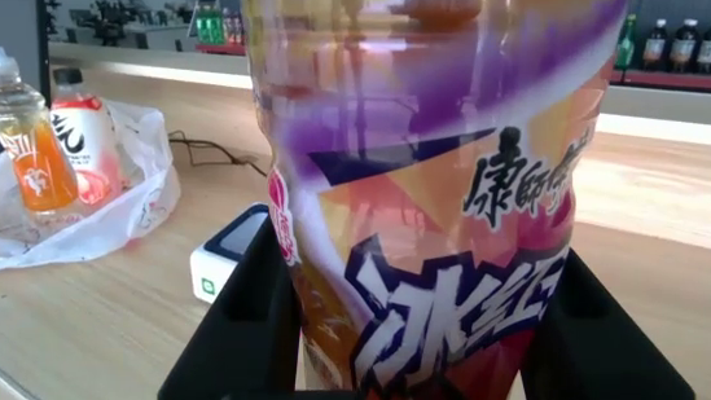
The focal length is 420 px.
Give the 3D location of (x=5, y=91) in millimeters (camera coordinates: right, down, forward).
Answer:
(-430, -134, 549)

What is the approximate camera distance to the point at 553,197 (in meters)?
0.068

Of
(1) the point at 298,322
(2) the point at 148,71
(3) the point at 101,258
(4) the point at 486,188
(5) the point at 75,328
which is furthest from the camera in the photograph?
(2) the point at 148,71

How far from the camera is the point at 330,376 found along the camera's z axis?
8.9cm

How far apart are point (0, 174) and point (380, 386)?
2.382 ft

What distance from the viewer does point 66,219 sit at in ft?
2.027

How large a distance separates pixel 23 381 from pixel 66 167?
1.128 ft

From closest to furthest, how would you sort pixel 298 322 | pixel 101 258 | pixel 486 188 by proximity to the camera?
pixel 486 188, pixel 298 322, pixel 101 258

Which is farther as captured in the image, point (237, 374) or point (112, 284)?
point (112, 284)

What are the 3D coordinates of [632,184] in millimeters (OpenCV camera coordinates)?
(312, -17, 471)

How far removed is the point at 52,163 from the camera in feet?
1.949

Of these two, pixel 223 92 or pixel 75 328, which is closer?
pixel 75 328

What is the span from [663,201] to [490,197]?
1.674 ft

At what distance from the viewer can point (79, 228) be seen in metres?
0.521

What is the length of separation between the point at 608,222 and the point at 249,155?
0.587 meters

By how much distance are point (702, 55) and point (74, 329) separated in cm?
192.0

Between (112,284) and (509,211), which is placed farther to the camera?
(112,284)

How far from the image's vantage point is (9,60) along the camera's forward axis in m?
0.548

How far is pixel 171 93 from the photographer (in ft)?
2.893

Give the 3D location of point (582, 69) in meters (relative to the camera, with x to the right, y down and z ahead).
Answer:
(0.032, -0.018, 0.060)

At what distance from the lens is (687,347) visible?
348mm

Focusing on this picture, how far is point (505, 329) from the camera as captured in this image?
0.255 ft
